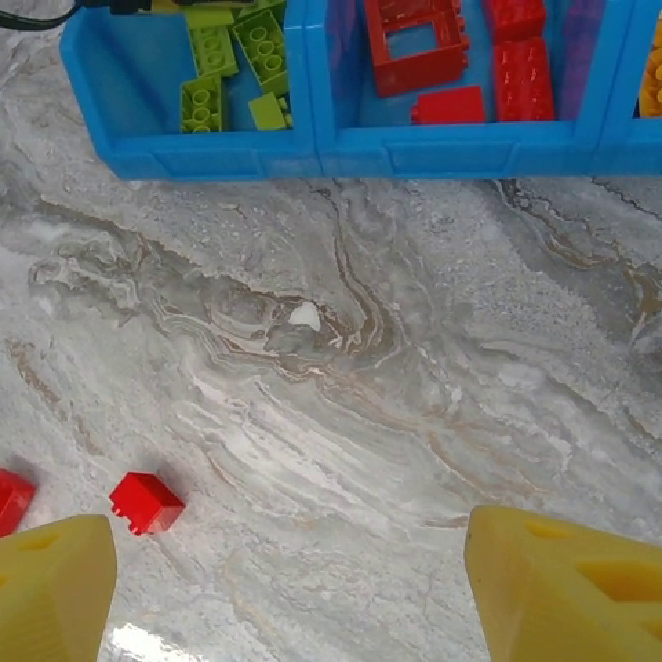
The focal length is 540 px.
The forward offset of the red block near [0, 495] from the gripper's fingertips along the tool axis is 19.5 centimeters.
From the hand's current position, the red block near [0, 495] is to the left.
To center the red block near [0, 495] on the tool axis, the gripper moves 18.1 centimeters left and 16.8 centimeters down.
